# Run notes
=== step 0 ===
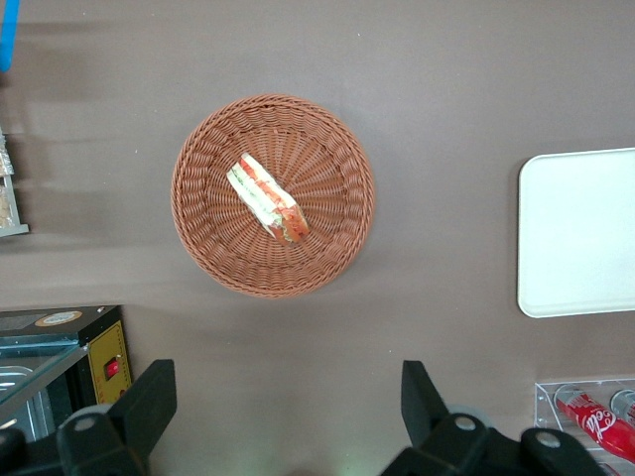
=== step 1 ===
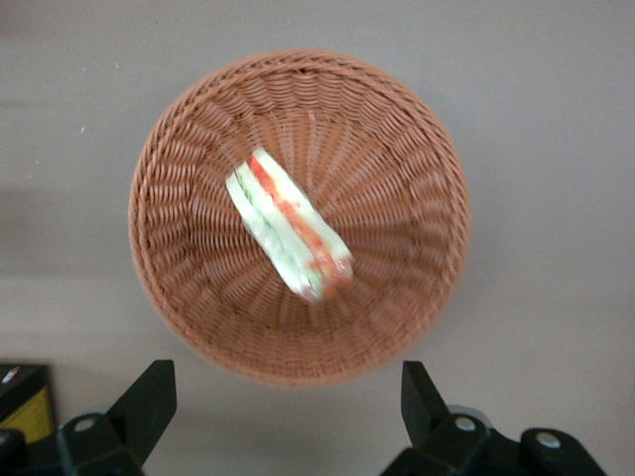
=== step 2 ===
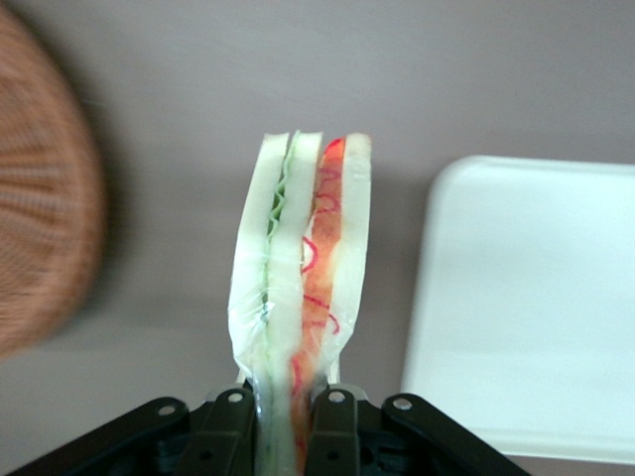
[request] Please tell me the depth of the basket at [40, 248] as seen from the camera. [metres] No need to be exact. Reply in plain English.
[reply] Estimated at 0.31 m.
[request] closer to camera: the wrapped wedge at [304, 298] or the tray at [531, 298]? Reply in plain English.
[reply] the wrapped wedge
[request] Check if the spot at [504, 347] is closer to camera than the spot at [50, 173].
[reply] nope
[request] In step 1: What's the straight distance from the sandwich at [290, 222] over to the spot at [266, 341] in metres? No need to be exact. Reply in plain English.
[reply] Just about 0.15 m.
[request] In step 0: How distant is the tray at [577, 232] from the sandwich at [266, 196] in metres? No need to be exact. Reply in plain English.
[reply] Roughly 0.50 m.
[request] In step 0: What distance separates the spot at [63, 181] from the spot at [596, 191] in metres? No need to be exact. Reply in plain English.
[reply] About 0.85 m, straight-line.
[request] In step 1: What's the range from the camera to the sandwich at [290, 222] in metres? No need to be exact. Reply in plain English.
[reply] The depth is 0.29 m.
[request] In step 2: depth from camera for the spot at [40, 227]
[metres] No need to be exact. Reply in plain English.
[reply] It's 0.30 m away.
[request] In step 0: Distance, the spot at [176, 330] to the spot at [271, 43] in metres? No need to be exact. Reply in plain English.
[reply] Looks like 0.49 m.
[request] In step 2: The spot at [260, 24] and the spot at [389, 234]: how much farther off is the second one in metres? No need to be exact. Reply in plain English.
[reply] The gap is 0.04 m.
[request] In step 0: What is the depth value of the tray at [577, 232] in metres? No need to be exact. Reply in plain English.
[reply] Its depth is about 0.62 m.
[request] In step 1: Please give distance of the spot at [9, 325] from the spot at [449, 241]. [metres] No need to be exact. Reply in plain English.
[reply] Just about 0.46 m.
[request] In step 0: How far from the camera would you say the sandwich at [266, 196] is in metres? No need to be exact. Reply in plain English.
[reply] Maybe 0.50 m.
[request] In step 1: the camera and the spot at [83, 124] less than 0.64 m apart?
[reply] yep
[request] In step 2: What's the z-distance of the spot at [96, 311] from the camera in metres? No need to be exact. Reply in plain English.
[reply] The spot at [96, 311] sits about 0.34 m away.
